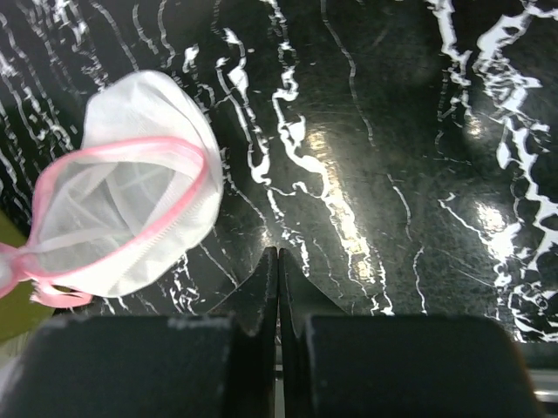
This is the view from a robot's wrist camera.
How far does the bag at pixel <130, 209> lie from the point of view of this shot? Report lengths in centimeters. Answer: about 32.3 cm
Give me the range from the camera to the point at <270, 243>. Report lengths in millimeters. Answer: about 312 mm
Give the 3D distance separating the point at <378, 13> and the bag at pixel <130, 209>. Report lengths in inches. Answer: about 10.3 in
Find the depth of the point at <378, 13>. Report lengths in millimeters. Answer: about 210 mm
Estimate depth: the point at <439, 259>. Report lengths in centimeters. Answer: about 25.0 cm
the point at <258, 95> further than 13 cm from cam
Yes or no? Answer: yes
